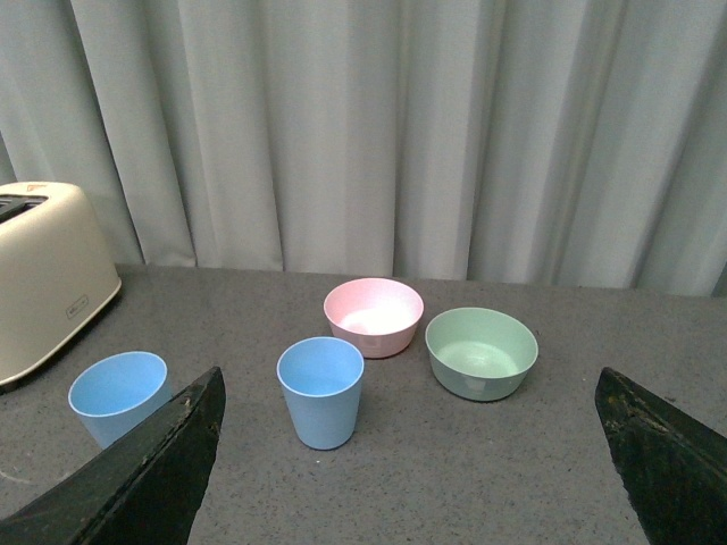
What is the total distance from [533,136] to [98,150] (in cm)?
59.6

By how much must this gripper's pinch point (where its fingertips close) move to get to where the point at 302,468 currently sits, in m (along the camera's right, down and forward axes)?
(-0.063, 0.149, 0.306)

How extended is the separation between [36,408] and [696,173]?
85.7 centimetres

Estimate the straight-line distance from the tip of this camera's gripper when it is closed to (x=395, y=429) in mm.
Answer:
365

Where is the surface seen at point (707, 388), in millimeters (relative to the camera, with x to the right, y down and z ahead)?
(375, 121, 490)

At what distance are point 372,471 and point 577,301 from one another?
0.405 meters

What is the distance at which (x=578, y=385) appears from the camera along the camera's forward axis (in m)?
0.494

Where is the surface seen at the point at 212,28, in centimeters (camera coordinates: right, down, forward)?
(-17.5, -28.8, 51.8)

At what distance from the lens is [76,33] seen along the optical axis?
557 millimetres

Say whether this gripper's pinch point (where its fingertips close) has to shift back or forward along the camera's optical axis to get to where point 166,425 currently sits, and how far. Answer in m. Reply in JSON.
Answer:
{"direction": "back", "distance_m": 0.023}

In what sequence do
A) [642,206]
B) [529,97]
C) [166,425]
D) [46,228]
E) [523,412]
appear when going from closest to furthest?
1. [166,425]
2. [523,412]
3. [46,228]
4. [529,97]
5. [642,206]

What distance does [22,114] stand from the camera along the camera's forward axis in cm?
59.8

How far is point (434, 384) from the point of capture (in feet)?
1.628

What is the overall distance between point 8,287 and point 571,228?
729mm

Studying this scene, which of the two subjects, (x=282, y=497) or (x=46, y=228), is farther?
(x=46, y=228)

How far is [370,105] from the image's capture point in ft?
1.856

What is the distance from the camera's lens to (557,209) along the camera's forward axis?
65.5cm

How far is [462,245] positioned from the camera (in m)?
0.670

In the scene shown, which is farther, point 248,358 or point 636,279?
point 636,279

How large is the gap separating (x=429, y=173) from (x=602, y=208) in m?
0.258

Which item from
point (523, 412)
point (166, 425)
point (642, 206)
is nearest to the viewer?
point (166, 425)

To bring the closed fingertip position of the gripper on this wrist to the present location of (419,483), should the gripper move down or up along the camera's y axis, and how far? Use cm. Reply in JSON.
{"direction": "down", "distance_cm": 15.6}

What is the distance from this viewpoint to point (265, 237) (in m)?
0.686

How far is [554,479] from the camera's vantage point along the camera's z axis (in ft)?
1.292

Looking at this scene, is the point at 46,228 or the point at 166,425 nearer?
the point at 166,425

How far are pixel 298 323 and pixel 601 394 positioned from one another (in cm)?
51.8

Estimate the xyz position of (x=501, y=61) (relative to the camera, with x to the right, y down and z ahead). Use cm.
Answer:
(17.3, -27.3, 56.7)
